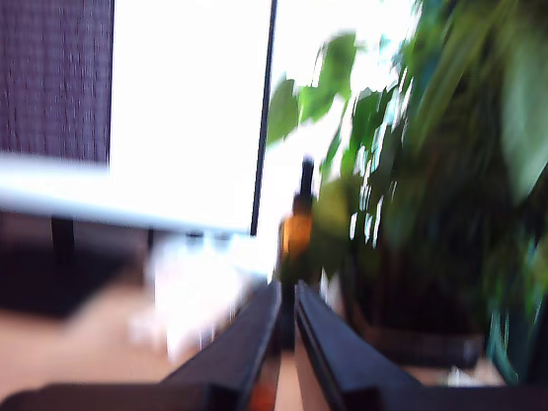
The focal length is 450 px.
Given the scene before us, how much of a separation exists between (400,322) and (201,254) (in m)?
0.241

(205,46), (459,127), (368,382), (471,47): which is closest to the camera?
(368,382)

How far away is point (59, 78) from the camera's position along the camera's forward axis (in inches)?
17.98

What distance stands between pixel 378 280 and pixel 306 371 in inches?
16.84

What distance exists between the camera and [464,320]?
1.633ft

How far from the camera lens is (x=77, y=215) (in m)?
0.487

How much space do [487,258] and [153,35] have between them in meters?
0.381

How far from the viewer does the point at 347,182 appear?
44.3cm

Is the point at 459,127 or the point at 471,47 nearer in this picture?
the point at 471,47

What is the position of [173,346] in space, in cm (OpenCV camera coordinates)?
(-10.2, 14.3, 46.1)

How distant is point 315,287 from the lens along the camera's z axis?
56.9cm

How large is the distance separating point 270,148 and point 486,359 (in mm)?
331

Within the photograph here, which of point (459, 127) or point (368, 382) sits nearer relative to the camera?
point (368, 382)

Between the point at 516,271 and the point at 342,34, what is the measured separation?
29.0 cm

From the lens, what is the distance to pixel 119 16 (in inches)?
17.27

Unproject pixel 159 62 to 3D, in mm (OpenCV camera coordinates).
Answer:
(-113, -141, 443)

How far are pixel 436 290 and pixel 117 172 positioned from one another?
1.266 feet

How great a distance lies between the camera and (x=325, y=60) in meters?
0.480

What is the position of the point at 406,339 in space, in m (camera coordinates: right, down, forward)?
(0.134, 0.135, 0.456)

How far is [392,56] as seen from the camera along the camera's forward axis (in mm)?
531

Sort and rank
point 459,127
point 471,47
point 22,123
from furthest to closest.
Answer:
point 22,123 → point 459,127 → point 471,47

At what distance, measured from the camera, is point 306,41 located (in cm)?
51.0

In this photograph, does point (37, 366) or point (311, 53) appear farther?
point (311, 53)
